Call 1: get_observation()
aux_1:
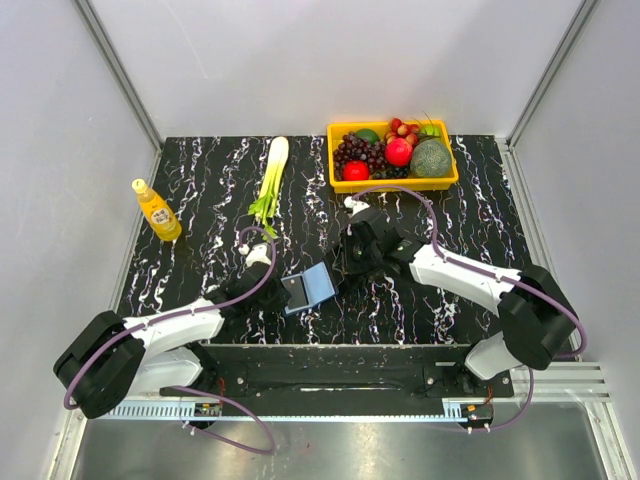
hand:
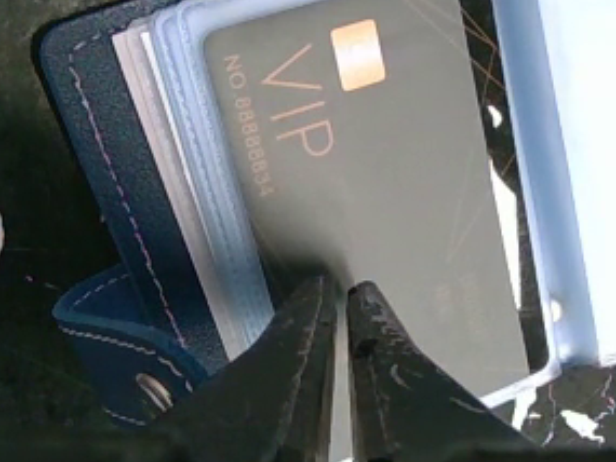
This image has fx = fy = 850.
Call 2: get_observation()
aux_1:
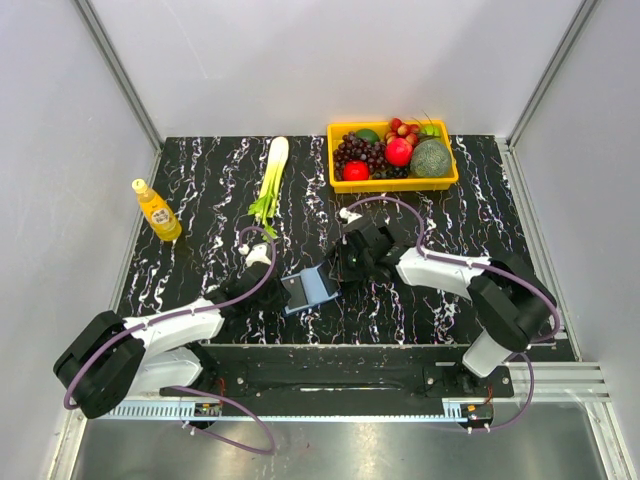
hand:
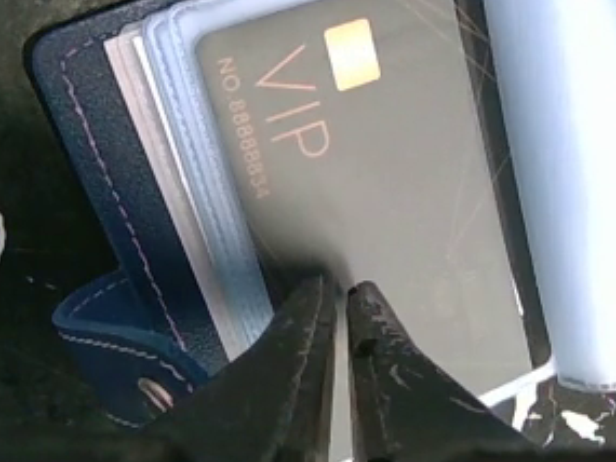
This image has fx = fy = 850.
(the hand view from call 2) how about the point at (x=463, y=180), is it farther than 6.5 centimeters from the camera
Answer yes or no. yes
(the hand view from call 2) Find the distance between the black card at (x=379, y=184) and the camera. 15.2 centimeters
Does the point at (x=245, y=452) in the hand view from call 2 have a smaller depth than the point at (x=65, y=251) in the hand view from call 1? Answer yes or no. yes
